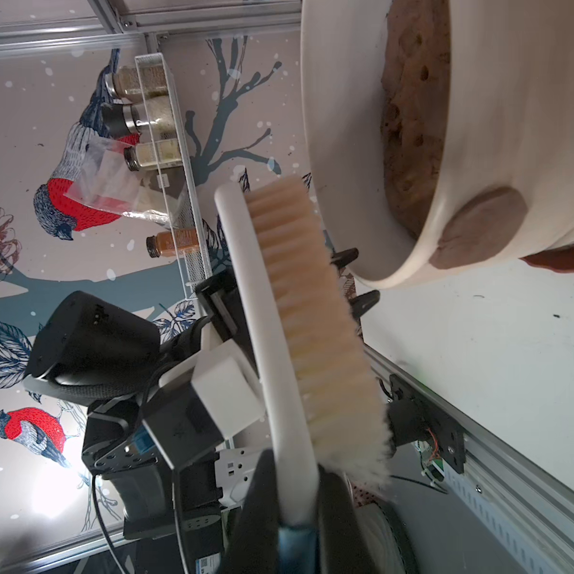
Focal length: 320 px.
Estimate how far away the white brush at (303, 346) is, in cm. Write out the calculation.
Actual size: about 3.0 cm
Edges: (255, 357), (356, 336)
Apparent size = sqrt((356 - 255)^2 + (357 - 336)^2) = 103 px
Distance from the camera = focal length * actual size / apparent size = 320 * 3.0 / 103 = 9.3 cm
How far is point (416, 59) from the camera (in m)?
0.217
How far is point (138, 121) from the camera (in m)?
0.626
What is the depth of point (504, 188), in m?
0.126
